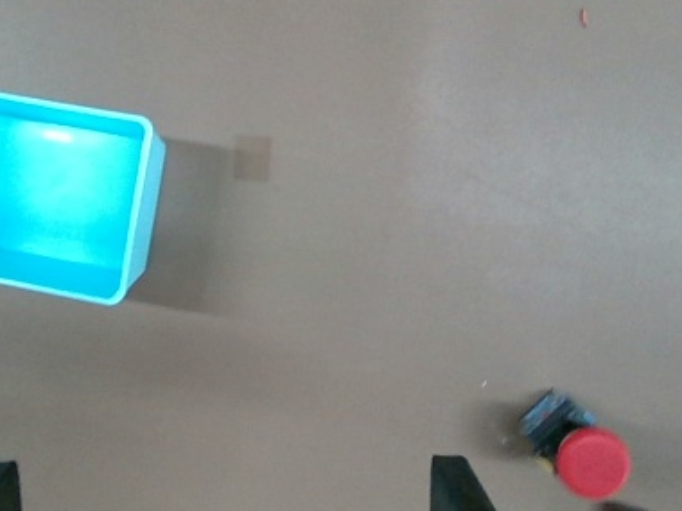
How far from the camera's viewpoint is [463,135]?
45.7 centimetres

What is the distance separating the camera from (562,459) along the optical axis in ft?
1.32

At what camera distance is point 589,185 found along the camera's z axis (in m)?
0.46

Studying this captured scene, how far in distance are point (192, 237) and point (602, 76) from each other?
0.936 feet

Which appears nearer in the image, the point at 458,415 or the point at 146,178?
the point at 146,178

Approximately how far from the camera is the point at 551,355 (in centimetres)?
47.2

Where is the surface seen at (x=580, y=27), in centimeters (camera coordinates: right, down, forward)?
(15.3, -14.7, 45.4)

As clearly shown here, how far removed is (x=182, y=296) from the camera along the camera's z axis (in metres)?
0.46

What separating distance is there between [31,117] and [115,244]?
10.1 cm

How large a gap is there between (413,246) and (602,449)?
6.26 inches

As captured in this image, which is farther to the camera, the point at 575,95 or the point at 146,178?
the point at 575,95

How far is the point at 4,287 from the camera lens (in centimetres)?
45.5

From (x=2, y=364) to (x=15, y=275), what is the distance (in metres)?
0.09

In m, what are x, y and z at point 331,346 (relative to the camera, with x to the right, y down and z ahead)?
(-0.008, 0.060, 0.467)

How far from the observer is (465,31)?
45.1 cm

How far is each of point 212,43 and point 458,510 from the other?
1.247 feet

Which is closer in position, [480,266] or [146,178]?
[146,178]

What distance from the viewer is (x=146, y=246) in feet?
1.45

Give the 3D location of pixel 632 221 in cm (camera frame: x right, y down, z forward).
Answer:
(18.7, -2.3, 46.6)

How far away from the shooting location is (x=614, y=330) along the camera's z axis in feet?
1.55

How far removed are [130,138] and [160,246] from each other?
75 millimetres
